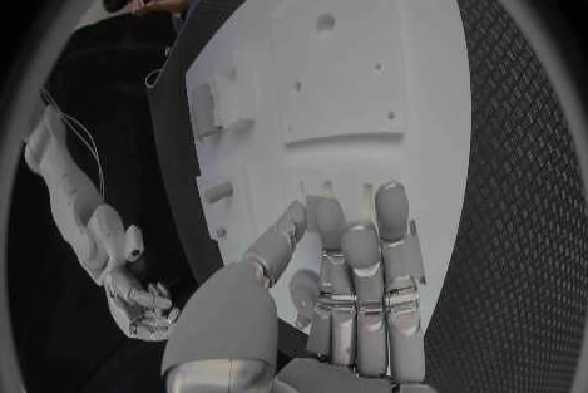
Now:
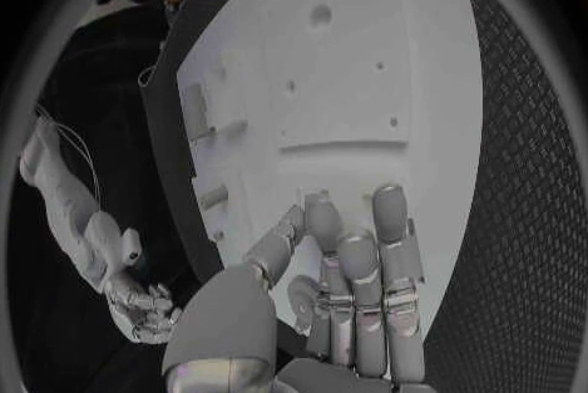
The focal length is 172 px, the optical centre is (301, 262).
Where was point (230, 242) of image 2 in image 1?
[231, 239]
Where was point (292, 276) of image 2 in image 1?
[294, 271]
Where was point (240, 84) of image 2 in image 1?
[248, 84]
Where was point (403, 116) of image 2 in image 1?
[399, 109]
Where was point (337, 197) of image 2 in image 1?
[339, 188]
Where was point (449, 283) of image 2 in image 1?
[448, 270]
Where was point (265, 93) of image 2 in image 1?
[272, 92]
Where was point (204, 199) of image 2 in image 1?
[209, 194]
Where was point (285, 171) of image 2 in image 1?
[289, 165]
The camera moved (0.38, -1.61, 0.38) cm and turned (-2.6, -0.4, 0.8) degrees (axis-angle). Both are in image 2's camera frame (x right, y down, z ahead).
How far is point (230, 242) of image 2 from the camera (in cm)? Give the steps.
Match in image 1: (231, 239)
Lens distortion: small
Corrected for the turn = (231, 239) rotated by (2.6, 0.4, -0.8) degrees = (232, 232)
Parallax in y = 232 - 242 = -10 px
Pixels from centre = 232 - 262 = -30 px
Depth = (focal length * move down - pixels from centre * move ahead) / parallax = (172 * (-1.61) - (-30) * 0.38) / (-10) = (-276.92 - (-11.4)) / (-10) = -265.52 / (-10) = 26.6 cm
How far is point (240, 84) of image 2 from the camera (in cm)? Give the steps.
Match in image 1: (248, 84)
Lens distortion: too large to triangulate
Depth by eye ≈ 13.6 cm
